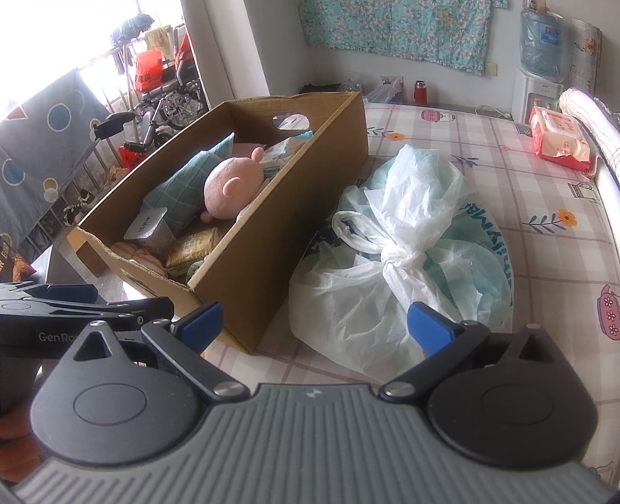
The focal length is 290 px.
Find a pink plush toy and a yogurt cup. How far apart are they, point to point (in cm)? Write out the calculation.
Pink plush toy: pixel (232, 182), depth: about 35.1 cm
Yogurt cup: pixel (149, 229), depth: about 37.2 cm
Offset across the image: about 14.7 cm
Depth offset = 37.2 - 35.1 = 2.1 cm
Distance = sqrt(offset across the image^2 + depth offset^2) = sqrt(14.7^2 + 2.1^2) = 14.8 cm
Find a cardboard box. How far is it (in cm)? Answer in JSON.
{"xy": [271, 248], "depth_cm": 27.9}
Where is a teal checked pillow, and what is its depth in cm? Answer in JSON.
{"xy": [174, 190], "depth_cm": 40.5}
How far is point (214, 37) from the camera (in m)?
1.372
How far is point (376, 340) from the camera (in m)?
0.205
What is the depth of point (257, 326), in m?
0.279
